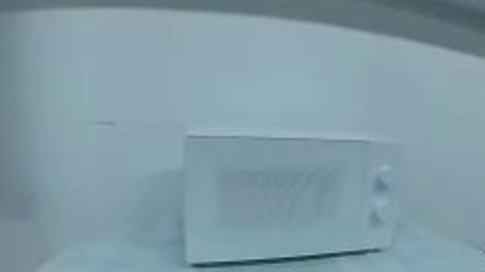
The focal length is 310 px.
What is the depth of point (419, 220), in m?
1.118
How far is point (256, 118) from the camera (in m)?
0.945
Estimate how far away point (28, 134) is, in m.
0.833
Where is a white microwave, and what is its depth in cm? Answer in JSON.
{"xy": [260, 195], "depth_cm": 57.5}
